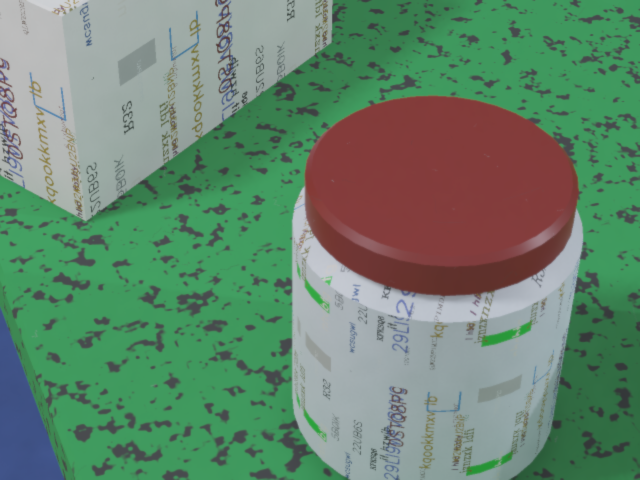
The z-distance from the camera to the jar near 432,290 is 41.2 cm.
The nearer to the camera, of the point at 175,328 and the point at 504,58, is the point at 175,328.
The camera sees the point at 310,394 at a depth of 46.5 cm.
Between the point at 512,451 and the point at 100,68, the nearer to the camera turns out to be the point at 512,451.
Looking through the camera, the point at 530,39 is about 68.1 cm away.
